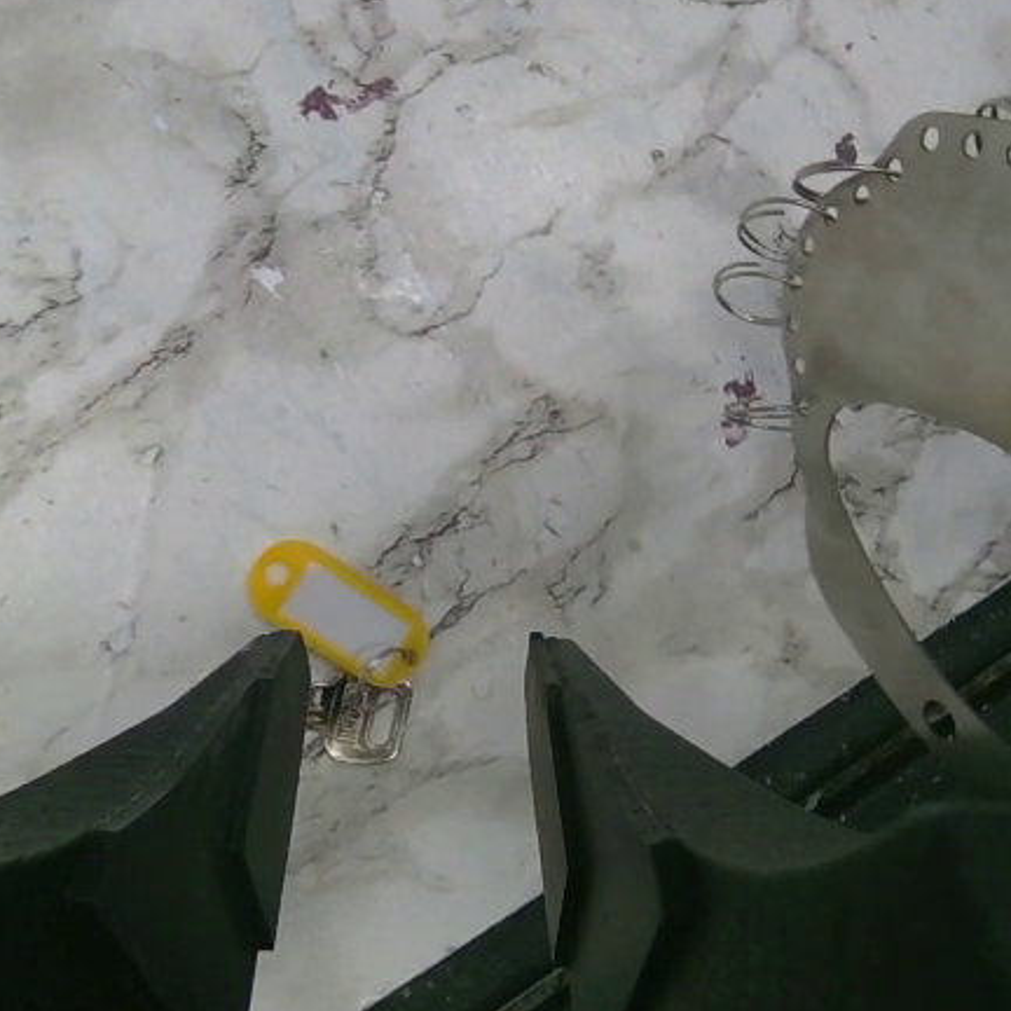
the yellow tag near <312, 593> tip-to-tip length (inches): 1.9
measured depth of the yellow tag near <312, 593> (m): 0.227
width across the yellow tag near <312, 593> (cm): 2.2
